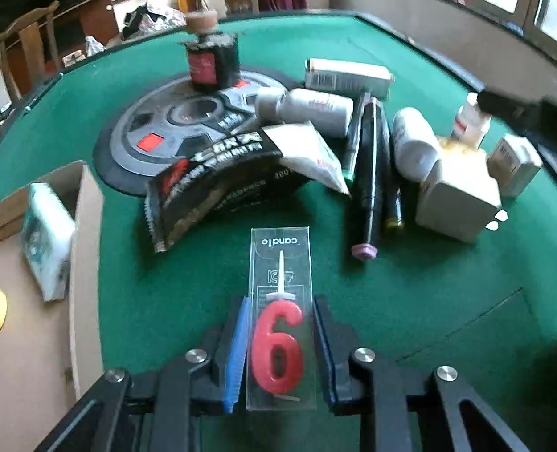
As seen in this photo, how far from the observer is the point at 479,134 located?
7.29 inches

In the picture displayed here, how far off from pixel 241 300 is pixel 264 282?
0.048 feet

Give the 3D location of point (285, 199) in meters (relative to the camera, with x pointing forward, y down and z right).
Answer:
(0.185, -0.018, 0.005)

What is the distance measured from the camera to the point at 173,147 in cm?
21.7

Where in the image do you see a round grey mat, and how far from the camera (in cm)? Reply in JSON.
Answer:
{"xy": [174, 119], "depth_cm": 24.2}

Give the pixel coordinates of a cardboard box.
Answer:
(14,288)

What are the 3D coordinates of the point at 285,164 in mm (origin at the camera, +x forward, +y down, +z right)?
(152, -35, 4)

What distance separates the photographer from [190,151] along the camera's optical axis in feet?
0.699

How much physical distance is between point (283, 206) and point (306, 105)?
0.281 ft

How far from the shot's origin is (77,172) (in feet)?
0.524

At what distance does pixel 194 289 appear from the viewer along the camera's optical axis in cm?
14.9

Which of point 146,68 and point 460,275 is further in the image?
point 146,68

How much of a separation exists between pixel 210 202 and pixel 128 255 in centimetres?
7.0

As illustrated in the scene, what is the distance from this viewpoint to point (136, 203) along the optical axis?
0.608 ft

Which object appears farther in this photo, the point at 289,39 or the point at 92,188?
the point at 289,39

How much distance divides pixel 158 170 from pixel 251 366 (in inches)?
6.57

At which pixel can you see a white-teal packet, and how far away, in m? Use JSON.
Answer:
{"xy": [50, 240], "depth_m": 0.122}

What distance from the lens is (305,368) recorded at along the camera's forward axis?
9.9 cm

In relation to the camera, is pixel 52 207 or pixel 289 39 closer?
pixel 52 207

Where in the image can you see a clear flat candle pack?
(281, 271)

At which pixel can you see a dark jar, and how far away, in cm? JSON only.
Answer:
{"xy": [210, 62], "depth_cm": 23.9}

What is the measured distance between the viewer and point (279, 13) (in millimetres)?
497
